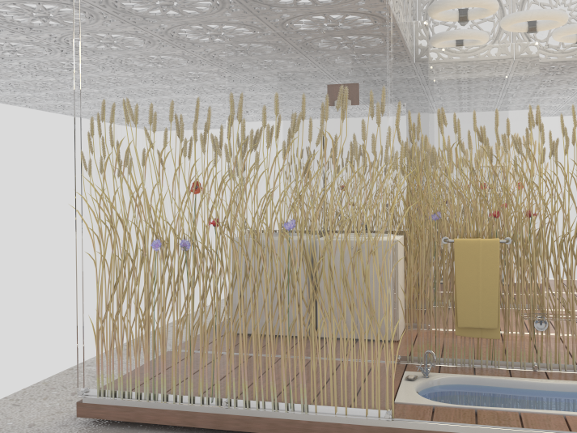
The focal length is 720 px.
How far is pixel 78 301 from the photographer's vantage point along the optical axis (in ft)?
13.6

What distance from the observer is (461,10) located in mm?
4764

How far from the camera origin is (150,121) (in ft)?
13.1

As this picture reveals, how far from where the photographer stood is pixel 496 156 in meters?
4.75

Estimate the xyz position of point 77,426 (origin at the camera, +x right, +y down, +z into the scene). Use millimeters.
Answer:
(-1223, 1217, 4152)

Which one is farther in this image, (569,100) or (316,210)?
(569,100)

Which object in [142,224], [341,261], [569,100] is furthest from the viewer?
[569,100]

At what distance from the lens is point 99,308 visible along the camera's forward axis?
4.10 meters

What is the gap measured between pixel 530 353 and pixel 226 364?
2073 mm

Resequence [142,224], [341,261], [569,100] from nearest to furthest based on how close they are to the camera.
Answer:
[341,261] → [142,224] → [569,100]

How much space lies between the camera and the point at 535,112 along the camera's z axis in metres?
4.68

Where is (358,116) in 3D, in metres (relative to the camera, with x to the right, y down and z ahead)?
(0.36, -0.52, 3.70)

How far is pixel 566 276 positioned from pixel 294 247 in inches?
77.1

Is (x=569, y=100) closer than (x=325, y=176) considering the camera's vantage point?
No

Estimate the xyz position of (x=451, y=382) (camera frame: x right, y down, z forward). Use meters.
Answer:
(1.03, 1.04, 4.60)

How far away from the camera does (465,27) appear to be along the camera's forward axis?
4763 millimetres

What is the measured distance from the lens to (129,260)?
13.3 feet

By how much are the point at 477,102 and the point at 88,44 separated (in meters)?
2.51

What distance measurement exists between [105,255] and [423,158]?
2194 mm

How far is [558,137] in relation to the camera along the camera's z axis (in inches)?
183

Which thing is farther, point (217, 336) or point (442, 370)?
point (442, 370)

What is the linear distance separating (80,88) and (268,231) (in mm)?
1387

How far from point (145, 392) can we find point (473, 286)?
2189 mm
